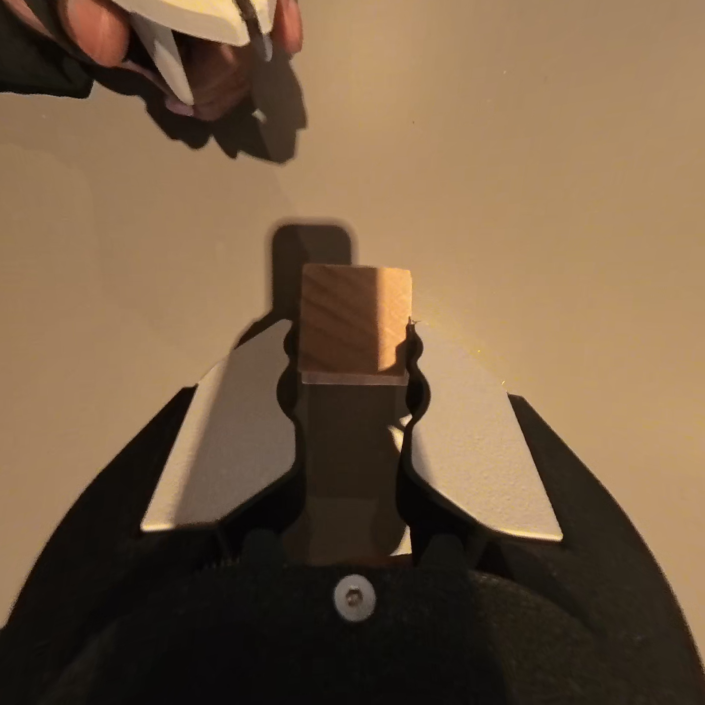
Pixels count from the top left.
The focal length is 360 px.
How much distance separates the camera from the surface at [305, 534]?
Around 215 mm.
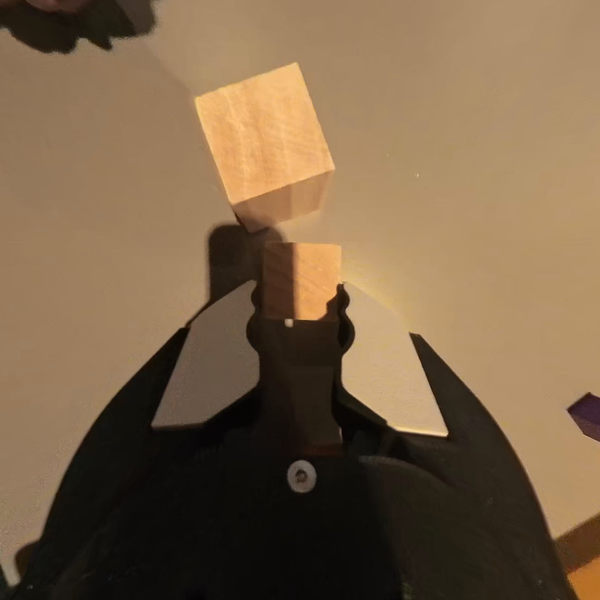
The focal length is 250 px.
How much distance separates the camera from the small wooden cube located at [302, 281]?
Around 125 mm.
